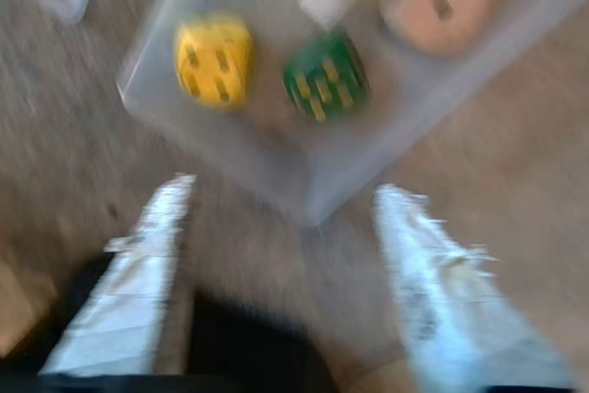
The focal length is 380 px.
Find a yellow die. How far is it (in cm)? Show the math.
Location: (215, 60)
Endpoints: (175, 60), (253, 60)
Size in the image = 253 - 175 = 78 px
Actual size: about 5.8 cm
Depth = focal length * actual size / size in the image = 380 * 5.8 / 78 = 28.3 cm
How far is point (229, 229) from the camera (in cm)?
45.7
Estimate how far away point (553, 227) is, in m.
0.375
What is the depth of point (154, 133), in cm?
39.2
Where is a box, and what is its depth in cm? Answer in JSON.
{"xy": [260, 143], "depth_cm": 37.6}
